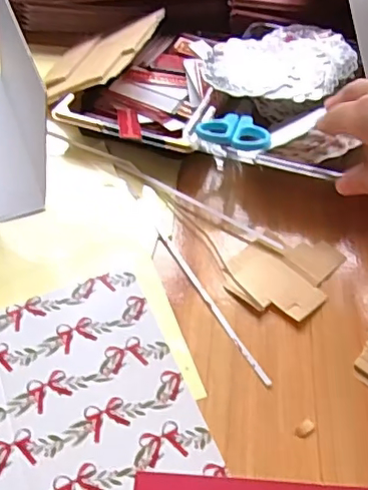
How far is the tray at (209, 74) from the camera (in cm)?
43.1
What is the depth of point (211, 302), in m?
0.324
